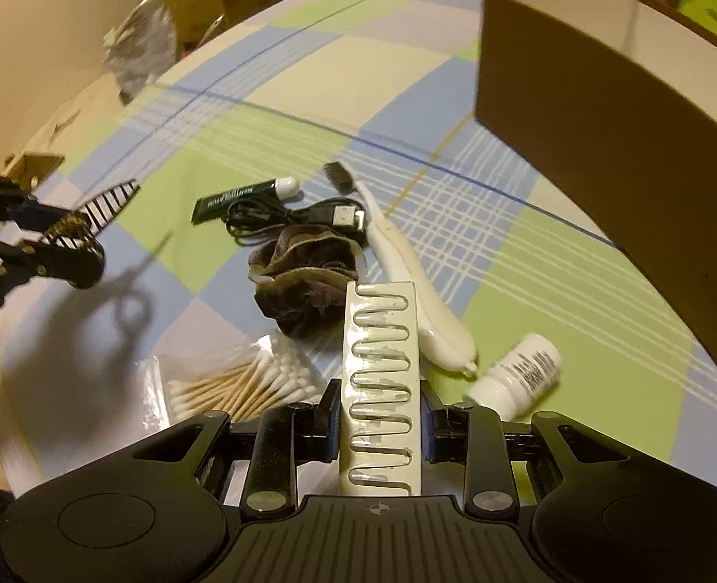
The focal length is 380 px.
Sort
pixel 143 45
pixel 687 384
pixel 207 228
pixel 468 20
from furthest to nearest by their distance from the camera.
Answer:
pixel 143 45 > pixel 468 20 > pixel 207 228 > pixel 687 384

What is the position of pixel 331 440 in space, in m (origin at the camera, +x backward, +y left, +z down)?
(-0.092, 0.007, 0.037)

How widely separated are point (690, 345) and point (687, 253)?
6.1 centimetres

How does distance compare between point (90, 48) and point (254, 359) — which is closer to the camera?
point (254, 359)

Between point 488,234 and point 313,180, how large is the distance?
5.11 inches

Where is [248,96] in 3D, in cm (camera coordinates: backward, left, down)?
(-35.1, 11.5, -19.9)

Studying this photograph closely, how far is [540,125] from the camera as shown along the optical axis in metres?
0.23

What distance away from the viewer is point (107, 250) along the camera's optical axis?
267 millimetres

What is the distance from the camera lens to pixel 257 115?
0.33 metres

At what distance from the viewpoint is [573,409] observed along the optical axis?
17.1 cm

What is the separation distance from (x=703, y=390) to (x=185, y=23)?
4.692 feet

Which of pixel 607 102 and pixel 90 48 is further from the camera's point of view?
pixel 90 48

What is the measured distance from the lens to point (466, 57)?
350mm

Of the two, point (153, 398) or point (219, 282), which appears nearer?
point (153, 398)

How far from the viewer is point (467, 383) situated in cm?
18.6

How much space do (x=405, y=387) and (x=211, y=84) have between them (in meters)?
0.42

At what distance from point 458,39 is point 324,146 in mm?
247

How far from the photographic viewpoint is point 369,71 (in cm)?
34.9

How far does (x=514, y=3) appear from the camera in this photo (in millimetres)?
177

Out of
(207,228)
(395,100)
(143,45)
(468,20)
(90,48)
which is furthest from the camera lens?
(90,48)

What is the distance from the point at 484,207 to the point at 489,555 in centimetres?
23.1

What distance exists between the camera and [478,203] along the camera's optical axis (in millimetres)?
247

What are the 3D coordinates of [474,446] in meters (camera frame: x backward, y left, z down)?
(-0.072, -0.023, 0.032)
